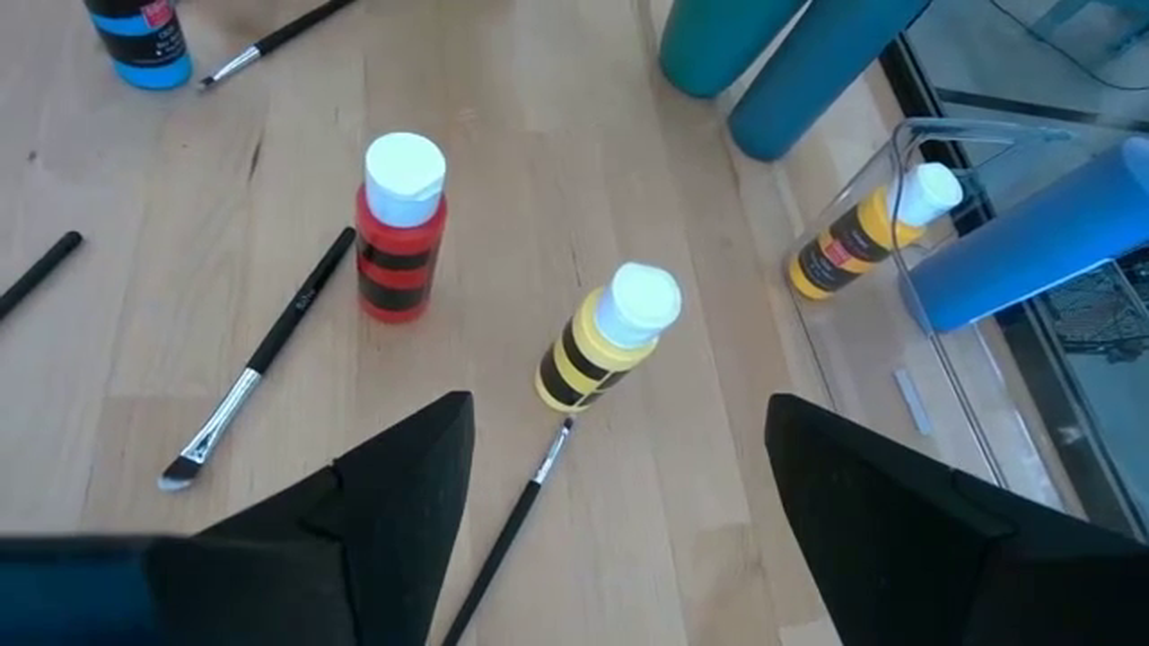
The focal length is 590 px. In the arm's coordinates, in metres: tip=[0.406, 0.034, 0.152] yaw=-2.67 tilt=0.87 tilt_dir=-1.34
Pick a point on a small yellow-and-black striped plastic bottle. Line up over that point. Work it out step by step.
Small yellow-and-black striped plastic bottle: at (598, 341)
Going straight down, the gripper lands at: (490, 530)
Gap right in the image ≈ 0.026 m
Gap up in the image ≈ 0.061 m
Image right, in the arm's axes = (cos(yaw), sin(yaw)) = (cos(-2.67), sin(-2.67)) = (-0.891, -0.454)
Image up, in the arm's axes = (-sin(yaw), cos(yaw)) = (0.454, -0.891)
Move = gap right × image right + gap up × image up = 0.026 × (-0.891, -0.454) + 0.061 × (0.454, -0.891) = (0.005, -0.066) m
Goal = tip + move = (0.406, 0.034) + (0.005, -0.066) = (0.411, -0.032) m
Distance to move = √(0.005² + (-0.066)²) = 0.066 m
Lined up to begin with (within 0.02 m)? 0.066 ≥ 0.02, so no
